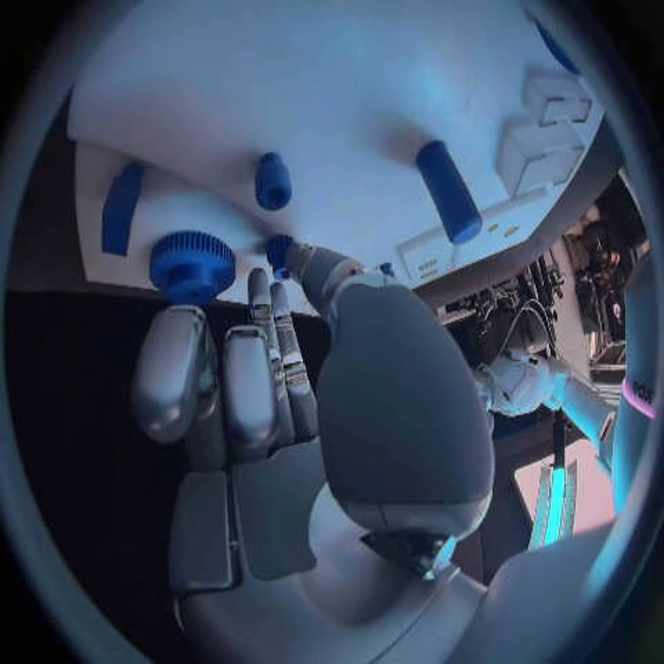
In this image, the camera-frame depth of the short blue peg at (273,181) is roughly 54 mm.
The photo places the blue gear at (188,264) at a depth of 94 mm.
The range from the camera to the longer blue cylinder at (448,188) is 60 mm.
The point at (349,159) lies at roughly 68 mm from the camera.
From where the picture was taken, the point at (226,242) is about 103 mm away.
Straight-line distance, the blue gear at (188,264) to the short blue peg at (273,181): 78 mm.
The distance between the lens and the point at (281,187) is 56 mm.
